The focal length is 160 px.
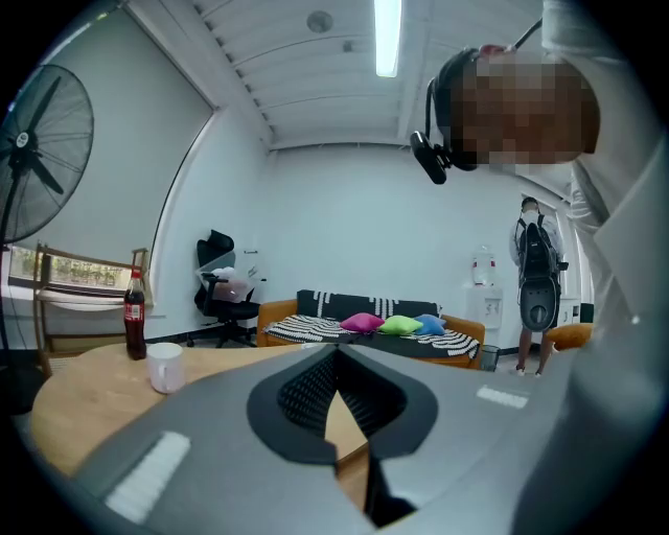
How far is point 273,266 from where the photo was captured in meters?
1.856

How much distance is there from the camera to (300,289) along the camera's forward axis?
177.0cm

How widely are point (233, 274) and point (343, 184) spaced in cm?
162.2

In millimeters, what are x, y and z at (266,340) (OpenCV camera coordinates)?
(-503, 538, 1049)

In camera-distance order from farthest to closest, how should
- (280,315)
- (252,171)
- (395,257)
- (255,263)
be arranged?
(252,171), (395,257), (255,263), (280,315)

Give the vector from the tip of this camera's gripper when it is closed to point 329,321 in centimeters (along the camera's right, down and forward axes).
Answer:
(-5.3, 45.6, 132.4)

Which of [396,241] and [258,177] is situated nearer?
[396,241]

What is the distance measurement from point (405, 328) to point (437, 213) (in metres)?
1.438

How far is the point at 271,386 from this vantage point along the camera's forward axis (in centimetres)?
5.9

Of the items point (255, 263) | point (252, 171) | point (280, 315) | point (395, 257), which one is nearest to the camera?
point (280, 315)

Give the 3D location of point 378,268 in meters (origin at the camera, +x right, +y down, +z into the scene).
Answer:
(0.480, 0.012, 1.680)

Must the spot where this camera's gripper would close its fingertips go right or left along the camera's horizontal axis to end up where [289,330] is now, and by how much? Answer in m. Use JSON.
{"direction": "left", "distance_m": 0.342}

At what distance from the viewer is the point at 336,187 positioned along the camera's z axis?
1.888 metres

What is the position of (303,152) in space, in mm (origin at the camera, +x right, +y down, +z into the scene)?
(-469, -1744, 2066)

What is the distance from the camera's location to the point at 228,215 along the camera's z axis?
1.577 meters

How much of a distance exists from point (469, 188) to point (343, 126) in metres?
1.934

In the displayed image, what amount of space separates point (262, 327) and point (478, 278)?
211.4cm

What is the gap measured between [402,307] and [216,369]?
157.0 cm

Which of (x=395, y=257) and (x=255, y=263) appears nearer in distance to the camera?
(x=255, y=263)

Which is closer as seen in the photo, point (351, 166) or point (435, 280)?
point (435, 280)

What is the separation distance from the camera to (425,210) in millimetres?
1686

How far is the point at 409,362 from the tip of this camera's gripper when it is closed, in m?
0.047

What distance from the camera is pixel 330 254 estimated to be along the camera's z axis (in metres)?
1.776

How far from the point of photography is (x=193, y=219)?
3.796 feet

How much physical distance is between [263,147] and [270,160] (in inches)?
8.53

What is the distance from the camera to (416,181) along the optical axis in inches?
68.98

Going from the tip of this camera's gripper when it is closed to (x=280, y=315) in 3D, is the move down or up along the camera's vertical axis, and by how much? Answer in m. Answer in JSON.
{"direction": "down", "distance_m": 0.360}
